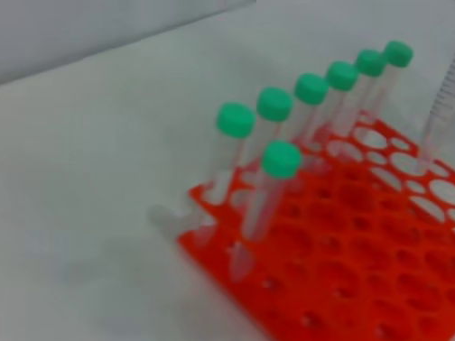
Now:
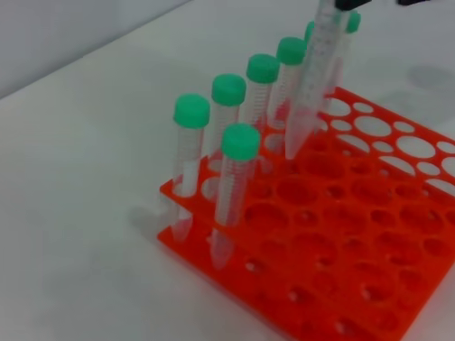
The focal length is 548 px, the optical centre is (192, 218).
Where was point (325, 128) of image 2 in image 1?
[360, 158]
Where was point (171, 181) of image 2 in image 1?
[200, 186]
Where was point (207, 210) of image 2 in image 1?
[233, 221]
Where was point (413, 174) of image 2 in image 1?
[442, 219]
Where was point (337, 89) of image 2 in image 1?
[376, 121]
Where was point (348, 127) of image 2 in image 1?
[383, 161]
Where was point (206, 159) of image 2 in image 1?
[239, 169]
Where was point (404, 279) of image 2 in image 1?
[421, 323]
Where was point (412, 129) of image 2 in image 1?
[446, 174]
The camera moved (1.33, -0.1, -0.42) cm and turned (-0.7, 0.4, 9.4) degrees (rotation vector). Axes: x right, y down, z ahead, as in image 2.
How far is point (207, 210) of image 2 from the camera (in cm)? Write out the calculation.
In image 1: (233, 221)
Lens distortion: small
Corrected for the turn = (233, 221) rotated by (0.7, -0.4, -9.4) degrees = (229, 208)
Disparity in x = 229 − 207 = 22 px
Pixels from centre = 229 − 192 = 37 px
Depth = (focal length × move right − pixels from centre × move ahead) / disparity = (548 × 1.33 − 37 × (-0.42)) / 22 = (728.84 − (-15.54)) / 22 = 744.38 / 22 = 33.8 cm
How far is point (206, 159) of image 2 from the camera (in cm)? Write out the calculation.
In image 1: (239, 169)
Lens distortion: small
Corrected for the turn = (239, 169) rotated by (0.7, -0.4, -9.4) degrees = (226, 156)
Disparity in x = 226 − 206 = 20 px
Pixels from centre = 226 − 192 = 34 px
Depth = (focal length × move right − pixels from centre × move ahead) / disparity = (548 × 1.33 − 34 × (-0.42)) / 20 = (728.84 − (-14.28)) / 20 = 743.12 / 20 = 37.2 cm
